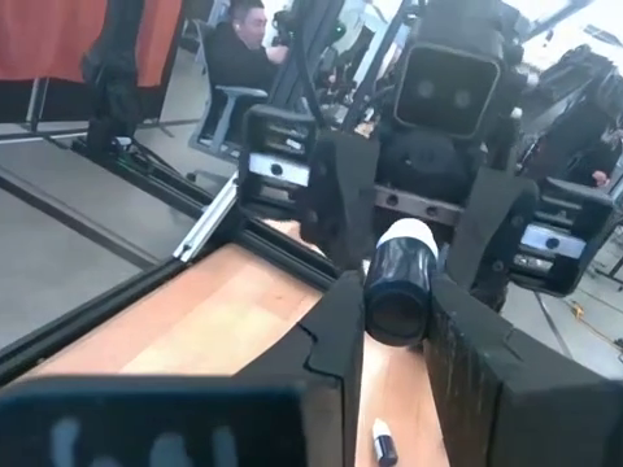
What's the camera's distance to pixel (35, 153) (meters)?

Depth: 2.497 meters.

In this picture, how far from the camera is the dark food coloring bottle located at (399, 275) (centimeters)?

That's 9.7 centimeters.

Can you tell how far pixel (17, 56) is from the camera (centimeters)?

It's roughly 226.2 centimeters from the lens.

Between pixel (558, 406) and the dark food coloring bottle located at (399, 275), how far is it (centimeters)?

About 5.3 centimeters apart.

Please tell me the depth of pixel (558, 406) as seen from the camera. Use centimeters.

It's roughly 4.6 centimeters from the lens.

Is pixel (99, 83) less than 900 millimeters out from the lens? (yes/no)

yes

